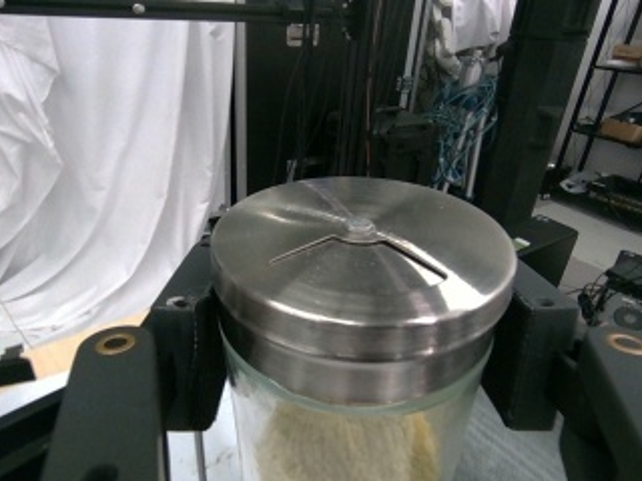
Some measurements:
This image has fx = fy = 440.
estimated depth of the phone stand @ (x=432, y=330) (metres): phone stand not visible
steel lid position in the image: (x=364, y=263)
